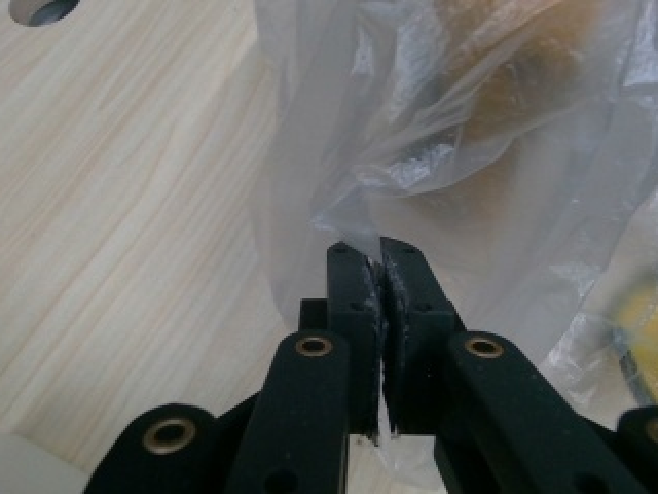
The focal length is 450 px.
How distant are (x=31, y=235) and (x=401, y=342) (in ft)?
0.746

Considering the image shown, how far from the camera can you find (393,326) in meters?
0.087

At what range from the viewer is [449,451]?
0.246ft

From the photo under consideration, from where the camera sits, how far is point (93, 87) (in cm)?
26.9

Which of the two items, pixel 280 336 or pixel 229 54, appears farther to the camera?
pixel 229 54

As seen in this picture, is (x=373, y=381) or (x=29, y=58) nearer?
(x=373, y=381)

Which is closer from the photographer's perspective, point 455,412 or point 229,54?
point 455,412

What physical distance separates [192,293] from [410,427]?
15.4 centimetres

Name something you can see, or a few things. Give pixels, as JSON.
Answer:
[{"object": "orange bottle", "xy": [500, 62]}, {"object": "plastic bag", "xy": [513, 155]}]

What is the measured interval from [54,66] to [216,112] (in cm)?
11.6

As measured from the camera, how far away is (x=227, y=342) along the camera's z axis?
8.04 inches

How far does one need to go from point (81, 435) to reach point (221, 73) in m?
0.204

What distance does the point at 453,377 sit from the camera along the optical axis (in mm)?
71

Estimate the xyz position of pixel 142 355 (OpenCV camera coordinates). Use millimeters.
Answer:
(-85, 49, 204)

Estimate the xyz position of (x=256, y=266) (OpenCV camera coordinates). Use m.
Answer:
(-0.035, 0.009, 0.217)

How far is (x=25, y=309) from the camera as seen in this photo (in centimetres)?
21.7

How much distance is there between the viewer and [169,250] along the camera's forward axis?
0.224 metres

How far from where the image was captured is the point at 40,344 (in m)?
0.209
